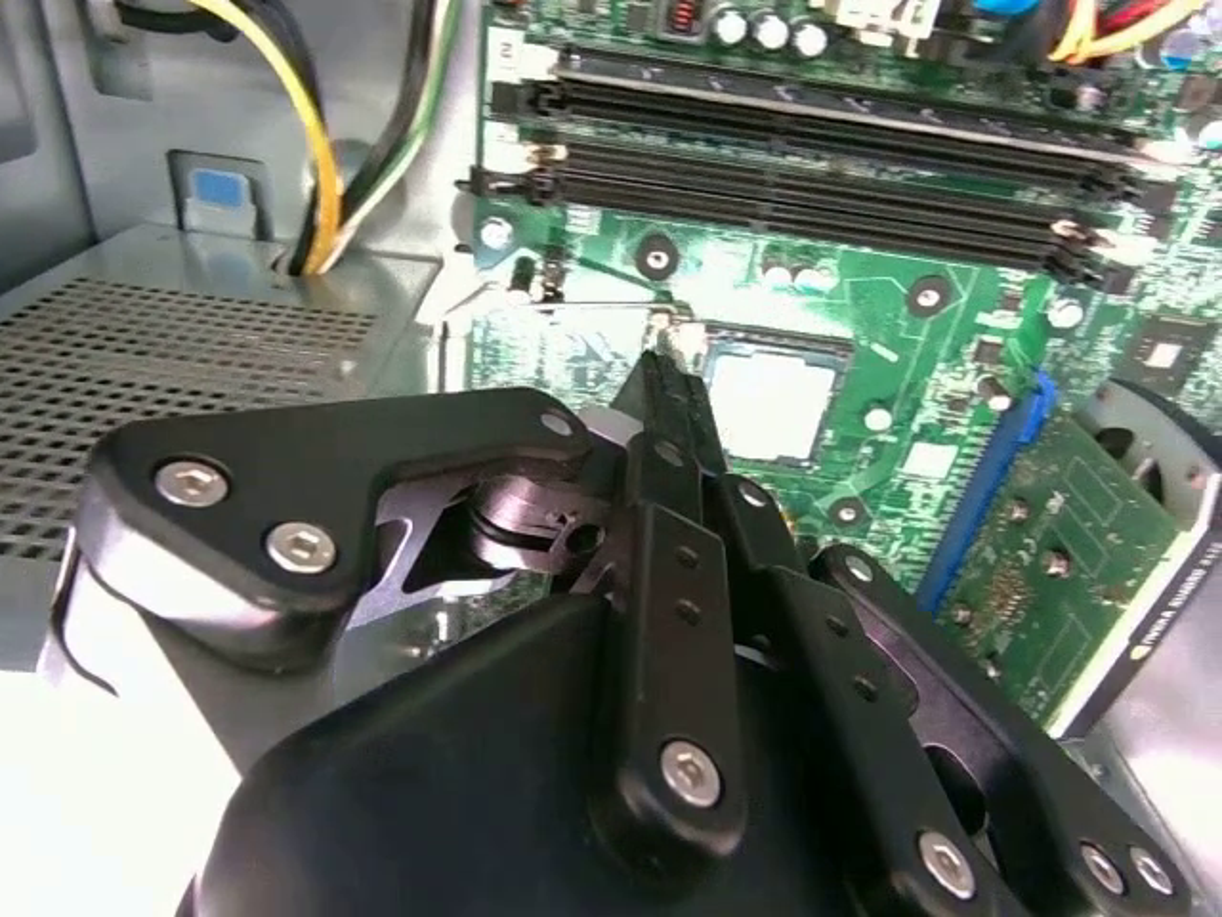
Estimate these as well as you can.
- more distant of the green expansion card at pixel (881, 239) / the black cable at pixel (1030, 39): The green expansion card
